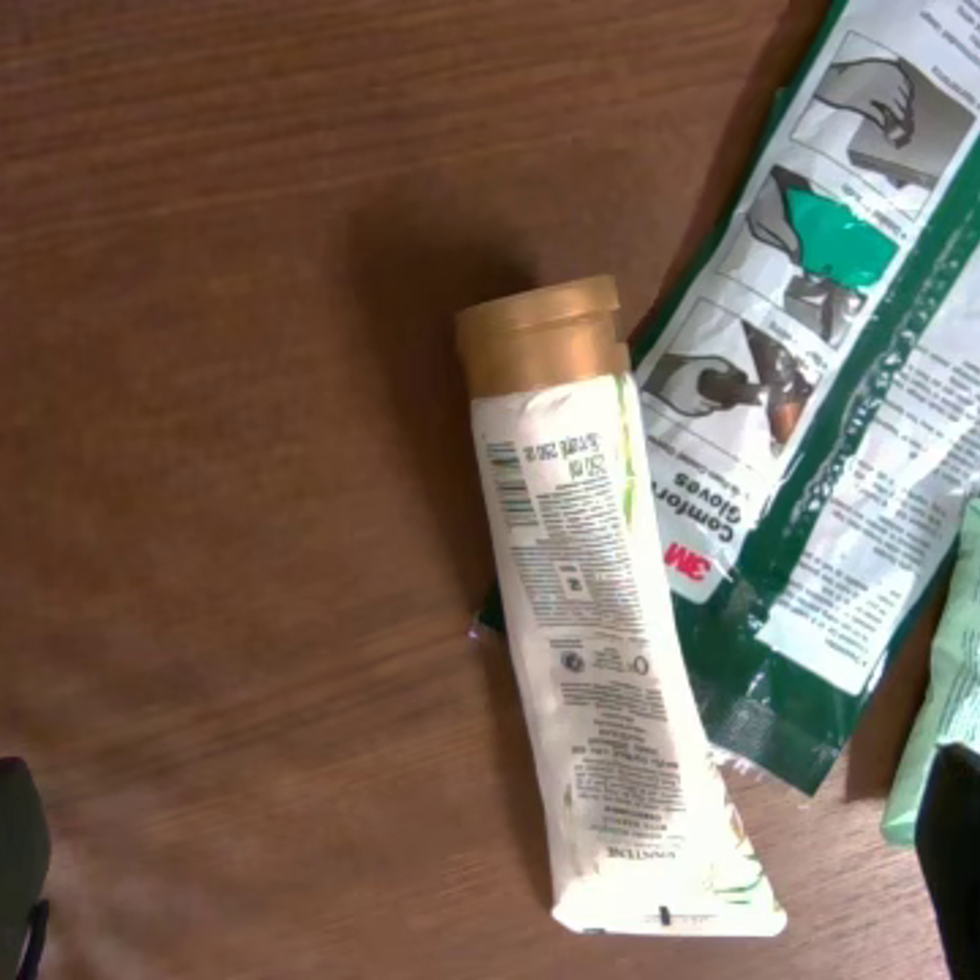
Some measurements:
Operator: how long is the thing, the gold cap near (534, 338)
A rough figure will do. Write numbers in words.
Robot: Four centimetres
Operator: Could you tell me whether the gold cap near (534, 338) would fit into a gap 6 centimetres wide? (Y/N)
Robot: Y
